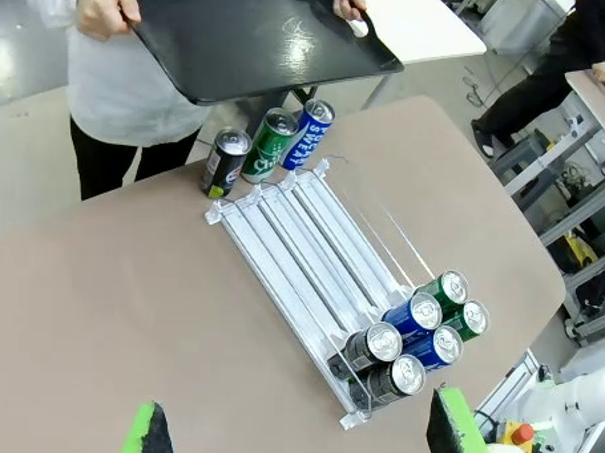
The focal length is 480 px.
Any idea how wide the blue can at (415, 319) is, in cm?
Probably around 6.7 centimetres.
Measure how far the black tray at (232, 33) and the green can at (471, 320) are from each other. Answer in cm.
Straight line: 51.9 centimetres.
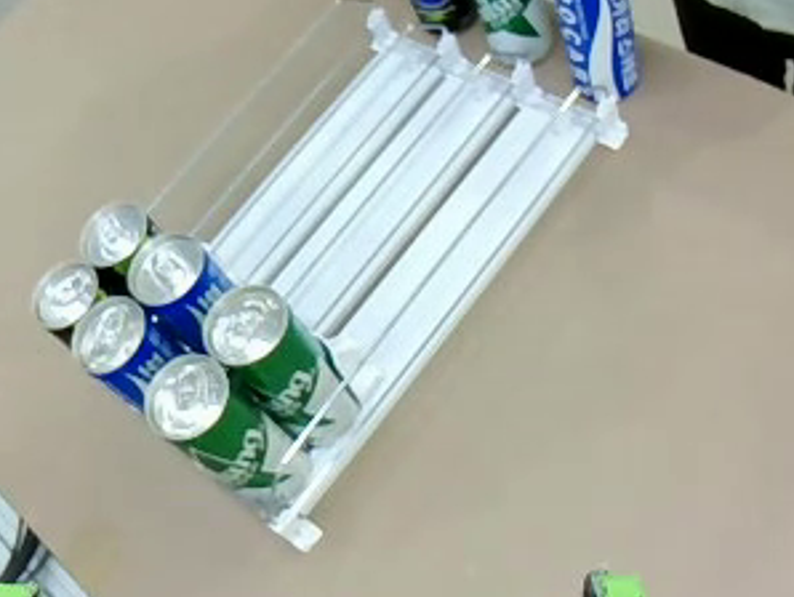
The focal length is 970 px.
Any idea how wide the green can at (195, 411) is, in cm?
Probably around 4.6 centimetres.
Measure how far the green can at (195, 411) and the rack at (385, 198) are from each other. Answer in cm.
Straight line: 27.0 centimetres.
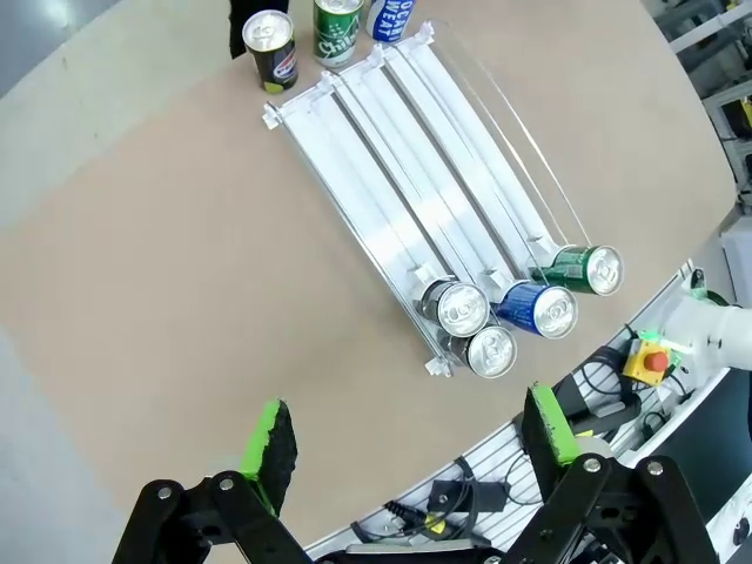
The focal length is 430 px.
Measure how far the green can at (335, 17) and the blue can at (544, 310) are from each other. Answer in cm.
Straight line: 35.9 centimetres.
